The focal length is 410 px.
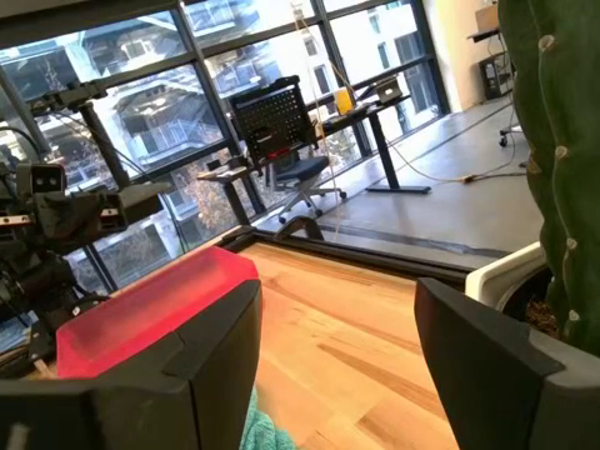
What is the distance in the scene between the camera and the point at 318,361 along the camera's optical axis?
0.396 metres

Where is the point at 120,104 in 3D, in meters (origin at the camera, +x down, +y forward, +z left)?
(-1.077, 3.626, 1.603)

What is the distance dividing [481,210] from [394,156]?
6.318ft

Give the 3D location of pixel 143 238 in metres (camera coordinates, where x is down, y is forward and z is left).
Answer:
(0.117, 3.634, 1.402)

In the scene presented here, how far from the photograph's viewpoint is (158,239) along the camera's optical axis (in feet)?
12.147

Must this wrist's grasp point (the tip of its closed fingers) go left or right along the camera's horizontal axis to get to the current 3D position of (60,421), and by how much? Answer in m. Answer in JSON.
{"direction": "left", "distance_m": 0.033}

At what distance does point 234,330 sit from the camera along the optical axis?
0.078 metres

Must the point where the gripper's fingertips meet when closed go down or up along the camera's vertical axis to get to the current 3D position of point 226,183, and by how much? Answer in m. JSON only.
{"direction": "up", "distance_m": 0.301}

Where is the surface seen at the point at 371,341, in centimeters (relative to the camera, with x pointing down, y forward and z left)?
(11.4, 39.7, -7.0)

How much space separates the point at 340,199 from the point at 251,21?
2.044 meters

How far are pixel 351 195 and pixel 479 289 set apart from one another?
4081mm

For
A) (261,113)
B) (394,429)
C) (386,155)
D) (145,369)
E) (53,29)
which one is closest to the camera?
(145,369)

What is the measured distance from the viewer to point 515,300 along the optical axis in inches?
8.02

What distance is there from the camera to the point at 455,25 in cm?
522.5

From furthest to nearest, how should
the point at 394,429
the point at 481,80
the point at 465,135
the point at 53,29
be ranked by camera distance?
1. the point at 481,80
2. the point at 465,135
3. the point at 53,29
4. the point at 394,429

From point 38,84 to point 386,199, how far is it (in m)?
3.080

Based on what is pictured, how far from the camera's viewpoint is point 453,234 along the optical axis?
268.6 centimetres

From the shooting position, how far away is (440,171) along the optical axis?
3.892m

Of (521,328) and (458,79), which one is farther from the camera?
(458,79)

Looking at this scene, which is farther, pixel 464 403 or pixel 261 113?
pixel 261 113

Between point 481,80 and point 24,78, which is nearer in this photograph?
point 24,78

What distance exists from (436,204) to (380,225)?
48.3 centimetres

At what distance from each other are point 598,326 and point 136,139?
3996 mm

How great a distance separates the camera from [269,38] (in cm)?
430.5

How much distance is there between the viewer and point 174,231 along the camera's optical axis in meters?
3.780

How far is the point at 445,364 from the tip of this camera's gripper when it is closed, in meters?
0.032

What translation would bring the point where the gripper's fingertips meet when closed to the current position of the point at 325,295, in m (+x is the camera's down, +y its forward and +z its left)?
(0.070, 0.404, -0.021)
